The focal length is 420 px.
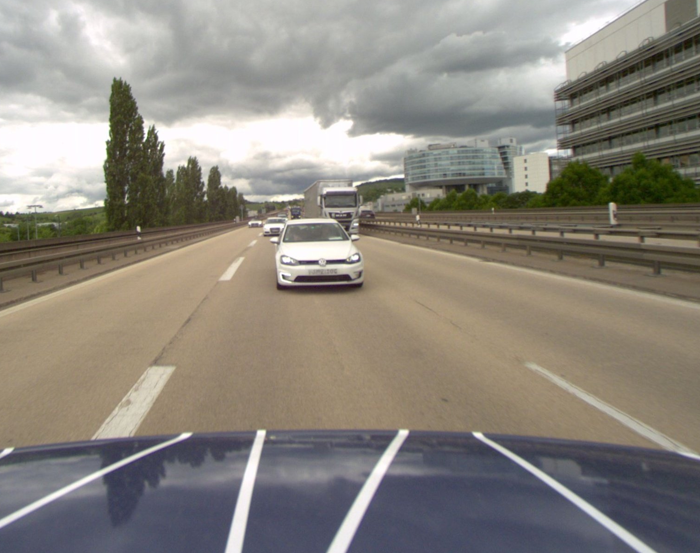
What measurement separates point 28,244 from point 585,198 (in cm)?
4813

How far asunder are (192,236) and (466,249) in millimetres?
19266

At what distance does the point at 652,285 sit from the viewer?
9.48m

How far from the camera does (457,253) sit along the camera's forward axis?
16.6 metres

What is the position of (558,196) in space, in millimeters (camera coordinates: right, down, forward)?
(21753, -9169, 51177)

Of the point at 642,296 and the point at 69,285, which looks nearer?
the point at 642,296

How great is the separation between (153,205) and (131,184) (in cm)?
483

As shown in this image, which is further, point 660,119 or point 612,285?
point 660,119

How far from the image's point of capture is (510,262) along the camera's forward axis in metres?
13.4

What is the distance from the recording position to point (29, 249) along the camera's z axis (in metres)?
10.1

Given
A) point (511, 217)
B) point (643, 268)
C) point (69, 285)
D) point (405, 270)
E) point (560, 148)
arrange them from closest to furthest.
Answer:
point (69, 285), point (643, 268), point (405, 270), point (511, 217), point (560, 148)

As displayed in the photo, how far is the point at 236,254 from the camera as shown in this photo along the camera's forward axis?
58.2ft

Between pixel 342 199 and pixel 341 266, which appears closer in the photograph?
pixel 341 266

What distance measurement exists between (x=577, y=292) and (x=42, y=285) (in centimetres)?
1196

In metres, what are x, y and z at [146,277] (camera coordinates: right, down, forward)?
(-5.93, 0.07, 11.32)

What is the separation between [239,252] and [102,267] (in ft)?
21.5

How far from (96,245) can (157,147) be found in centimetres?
4763

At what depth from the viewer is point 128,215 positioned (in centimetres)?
4582

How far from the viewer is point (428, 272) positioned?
12.3m

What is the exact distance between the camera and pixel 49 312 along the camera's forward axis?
704cm

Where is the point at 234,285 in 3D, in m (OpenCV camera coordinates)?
(-2.91, 0.22, 10.04)

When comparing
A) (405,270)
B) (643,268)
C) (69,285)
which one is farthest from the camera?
(405,270)

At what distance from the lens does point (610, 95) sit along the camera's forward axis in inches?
2631
